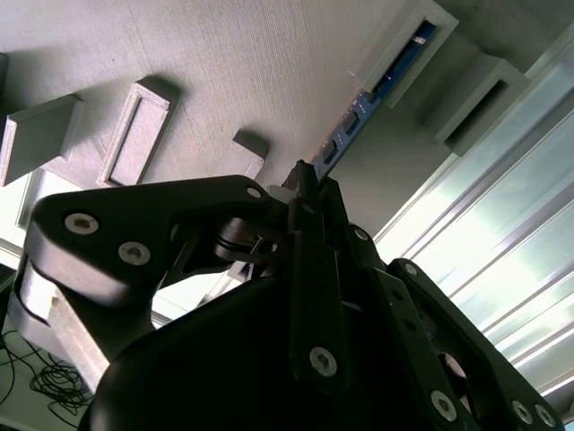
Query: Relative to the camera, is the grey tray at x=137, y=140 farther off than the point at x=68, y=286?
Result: yep
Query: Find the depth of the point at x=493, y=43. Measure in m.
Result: The distance between the camera and the point at x=493, y=43 comes out to 0.141 metres.
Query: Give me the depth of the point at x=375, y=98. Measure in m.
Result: From the lens, the point at x=375, y=98 is about 0.134 metres away.
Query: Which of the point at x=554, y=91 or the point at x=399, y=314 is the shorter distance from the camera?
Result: Comparing the point at x=554, y=91 and the point at x=399, y=314, the smaller distance from the camera belongs to the point at x=399, y=314.
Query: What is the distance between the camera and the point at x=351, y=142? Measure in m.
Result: From the lens, the point at x=351, y=142 is about 0.143 metres away.
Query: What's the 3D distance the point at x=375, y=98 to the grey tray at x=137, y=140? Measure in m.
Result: The vector from the point at x=375, y=98 to the grey tray at x=137, y=140 has a length of 0.107 metres.
